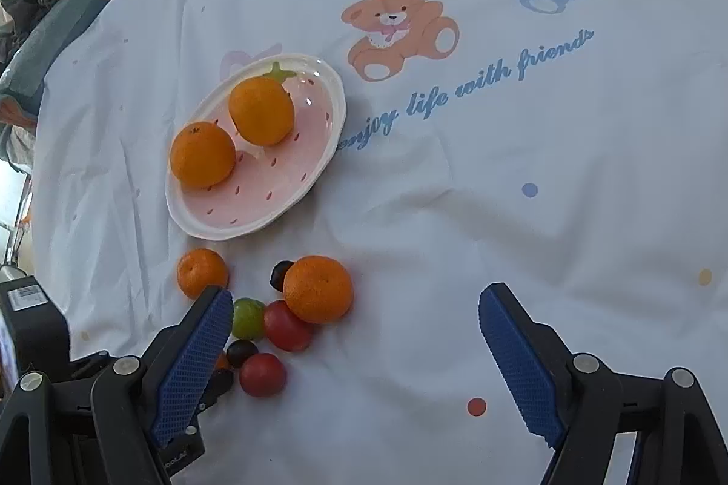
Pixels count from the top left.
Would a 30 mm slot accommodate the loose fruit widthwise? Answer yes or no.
No.
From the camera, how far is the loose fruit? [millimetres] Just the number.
225
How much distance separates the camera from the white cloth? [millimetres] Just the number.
214
